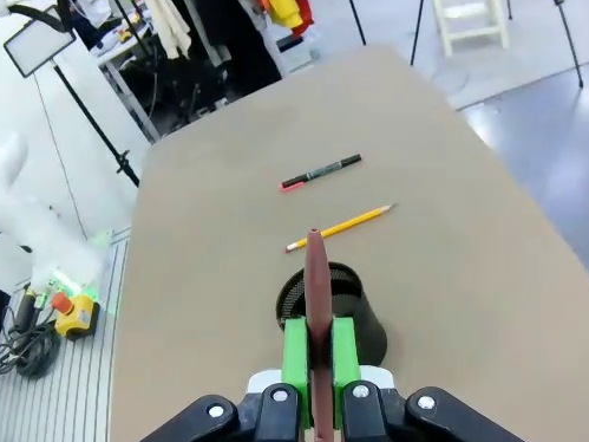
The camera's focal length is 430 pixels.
> I'm trying to figure out if the dark red pen at column 315, row 277 or pixel column 523, row 233 is closer to the camera. Which? Tell me briefly.
It's the dark red pen at column 315, row 277.
> I'm trying to figure out if pixel column 37, row 145 or pixel column 446, row 52 is closer to the camera. Which? Tell me briefly.
It's pixel column 37, row 145.
> I'm trying to figure out if pixel column 547, row 156 or pixel column 223, row 303 is closer to the camera. Which? Tell me briefly.
It's pixel column 223, row 303.
> I'm trying to figure out if pixel column 525, row 316 or pixel column 584, row 196 is closer to the camera. Which? Tell me briefly.
It's pixel column 525, row 316.
